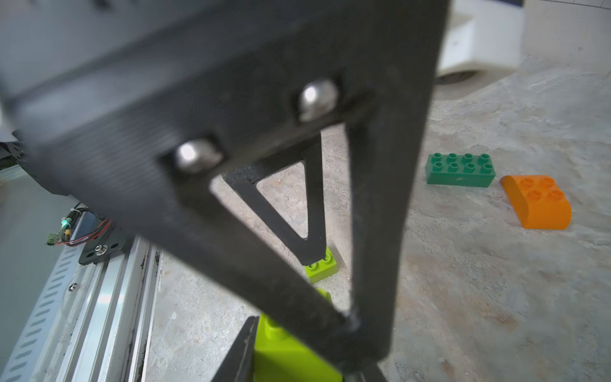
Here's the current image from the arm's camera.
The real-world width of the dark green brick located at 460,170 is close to 0.04 m.
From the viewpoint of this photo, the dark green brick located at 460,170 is 0.25 m away.
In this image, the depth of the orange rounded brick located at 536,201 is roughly 0.21 m.
